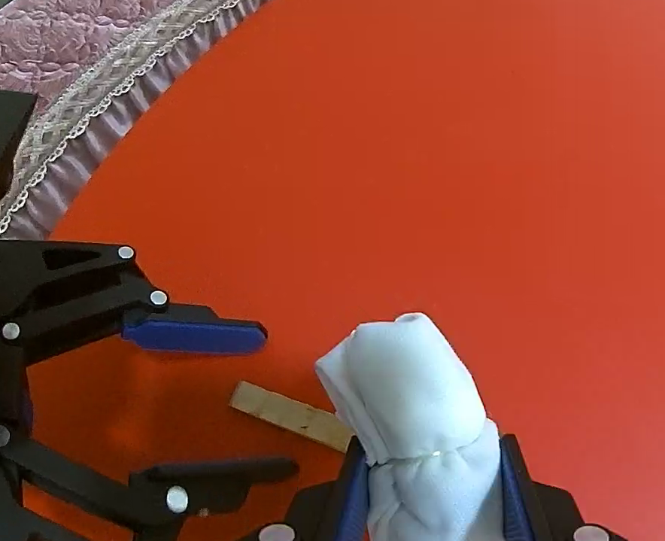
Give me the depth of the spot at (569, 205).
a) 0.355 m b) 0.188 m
b
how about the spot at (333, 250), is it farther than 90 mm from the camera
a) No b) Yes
b
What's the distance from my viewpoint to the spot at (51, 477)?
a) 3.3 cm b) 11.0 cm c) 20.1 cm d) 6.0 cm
b
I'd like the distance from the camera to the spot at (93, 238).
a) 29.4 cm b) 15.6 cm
a
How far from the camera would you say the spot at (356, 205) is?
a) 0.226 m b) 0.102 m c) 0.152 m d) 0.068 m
a
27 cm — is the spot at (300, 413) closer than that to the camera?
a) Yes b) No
a
